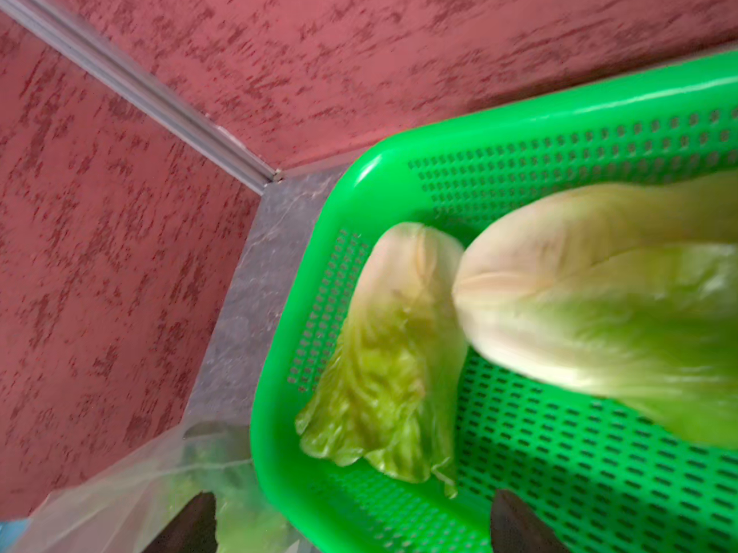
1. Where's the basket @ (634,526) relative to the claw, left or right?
Right.
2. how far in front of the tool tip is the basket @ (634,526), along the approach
Approx. 2.8 in.
